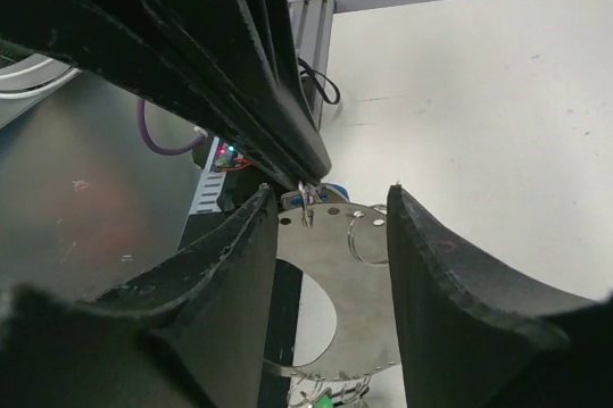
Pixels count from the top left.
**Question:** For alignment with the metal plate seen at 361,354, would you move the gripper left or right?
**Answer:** right

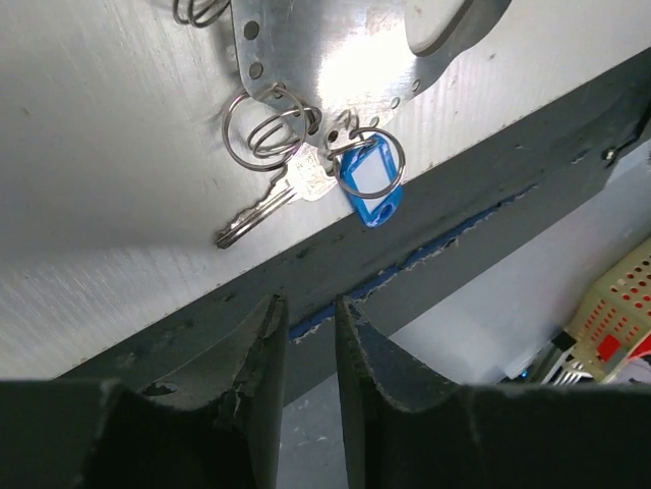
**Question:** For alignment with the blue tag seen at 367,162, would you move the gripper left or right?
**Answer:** right

